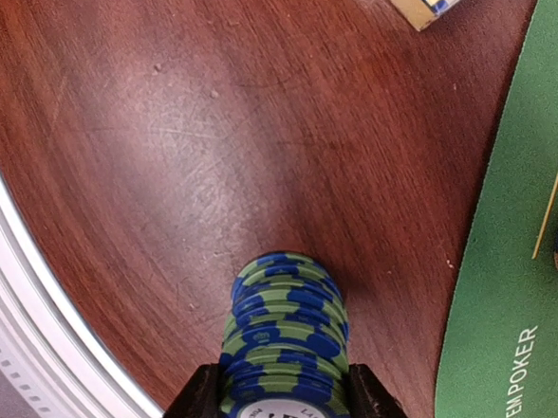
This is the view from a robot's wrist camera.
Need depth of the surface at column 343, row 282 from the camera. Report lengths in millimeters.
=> 115 mm
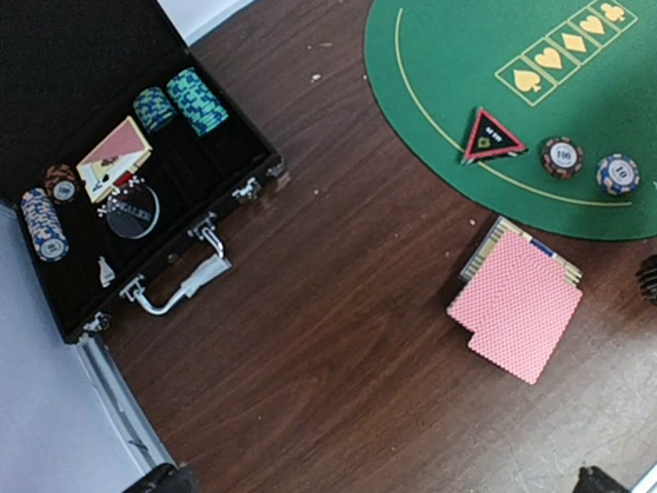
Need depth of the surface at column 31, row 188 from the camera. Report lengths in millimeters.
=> 492 mm
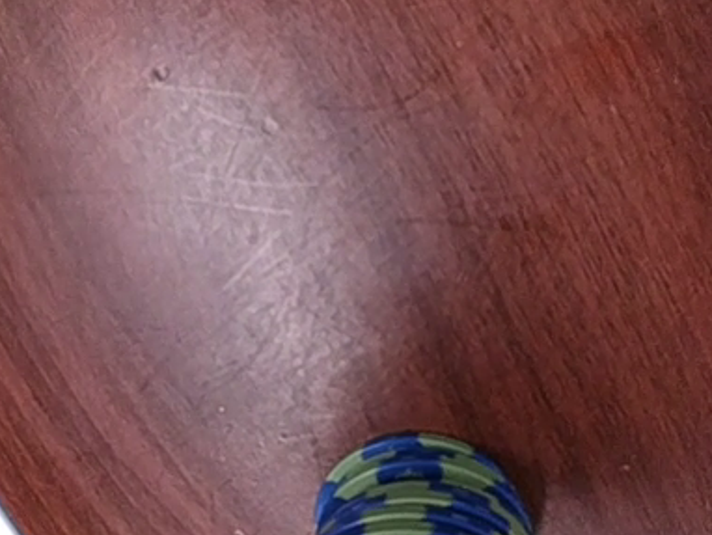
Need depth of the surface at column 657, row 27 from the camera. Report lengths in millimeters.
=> 90 mm
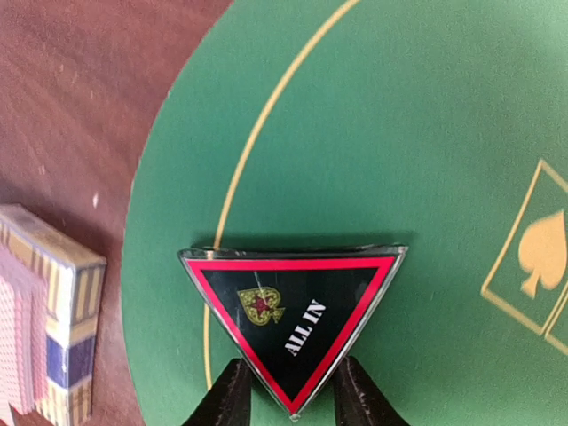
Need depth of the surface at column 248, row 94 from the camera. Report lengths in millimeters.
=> 95 mm
